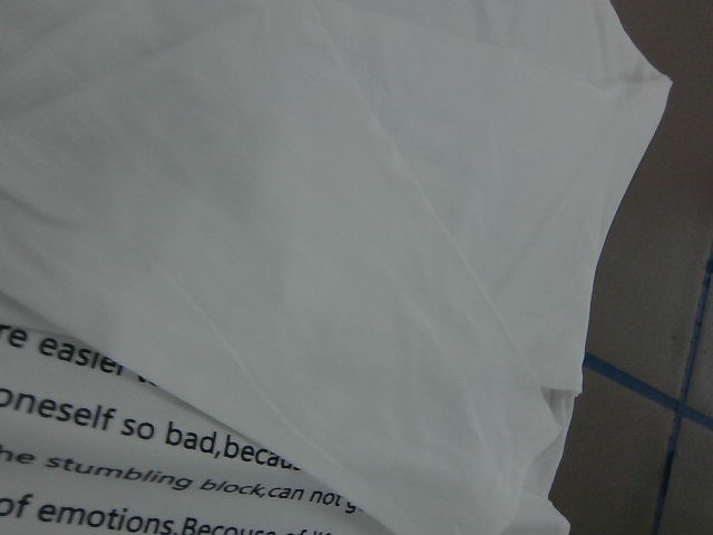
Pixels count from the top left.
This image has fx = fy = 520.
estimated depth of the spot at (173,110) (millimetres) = 217
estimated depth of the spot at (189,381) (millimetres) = 220
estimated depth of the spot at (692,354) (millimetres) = 449
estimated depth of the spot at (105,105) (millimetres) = 203
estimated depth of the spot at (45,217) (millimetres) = 192
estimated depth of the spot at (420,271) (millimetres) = 287
